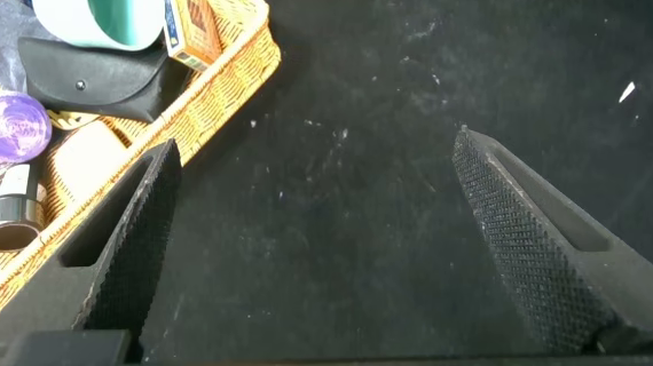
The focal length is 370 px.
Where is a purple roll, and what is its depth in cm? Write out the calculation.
Location: (15, 132)
Endpoints: (15, 94), (15, 161)
Apparent size = 161 − 94 = 67 px
Physical size ≈ 6.1 cm
Depth = focal length × physical size ÷ apparent size = 370 × 6.1 ÷ 67 = 33.7 cm
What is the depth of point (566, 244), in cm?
7.6
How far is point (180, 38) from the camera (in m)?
0.33
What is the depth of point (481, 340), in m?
0.25
